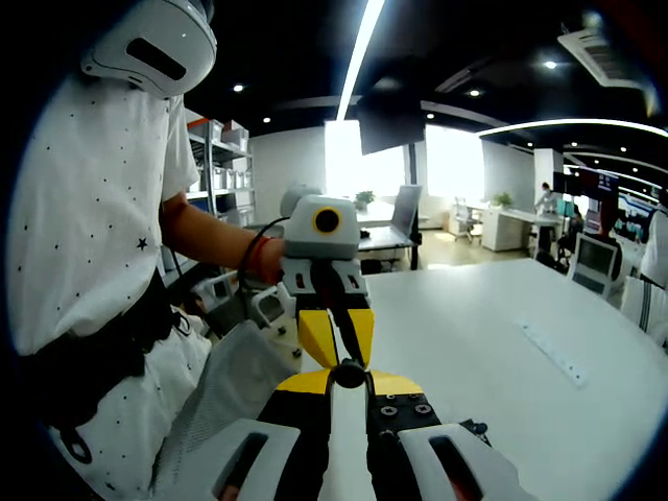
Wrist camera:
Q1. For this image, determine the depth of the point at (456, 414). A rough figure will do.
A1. The z-distance from the camera to the point at (456, 414) is 0.3 m.

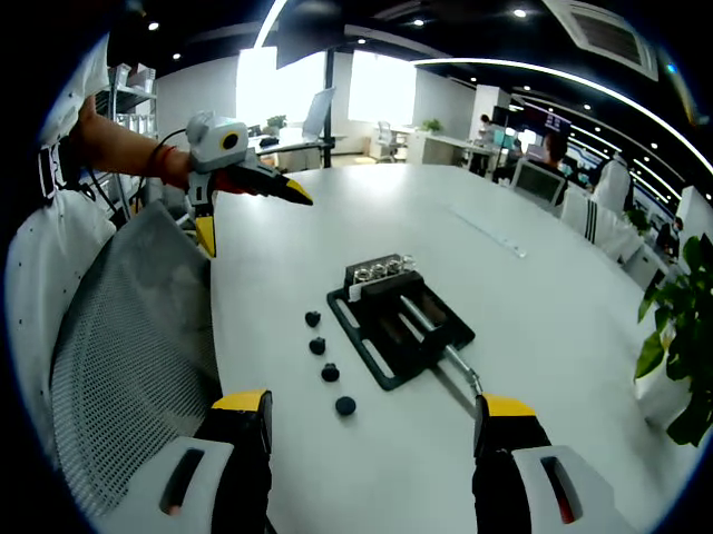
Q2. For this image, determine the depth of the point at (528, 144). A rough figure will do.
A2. The z-distance from the camera to the point at (528, 144) is 2.1 m.

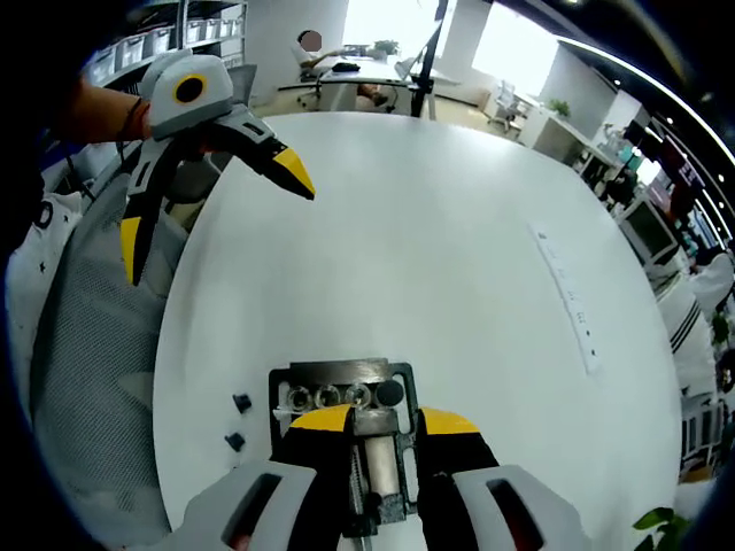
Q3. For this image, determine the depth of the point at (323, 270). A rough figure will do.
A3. The z-distance from the camera to the point at (323, 270) is 0.3 m.

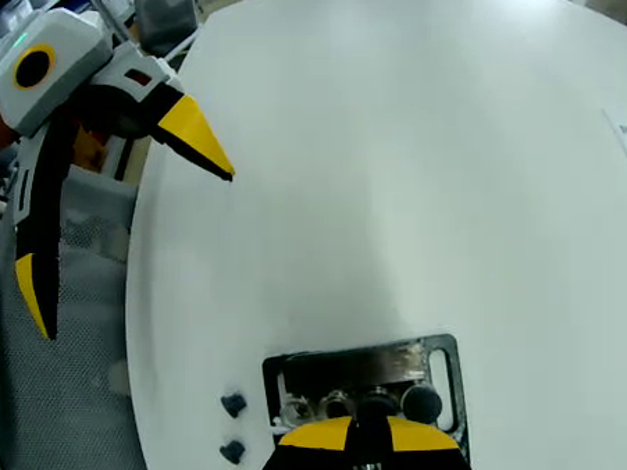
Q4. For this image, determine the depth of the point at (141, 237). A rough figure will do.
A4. The z-distance from the camera to the point at (141, 237) is 0.3 m.

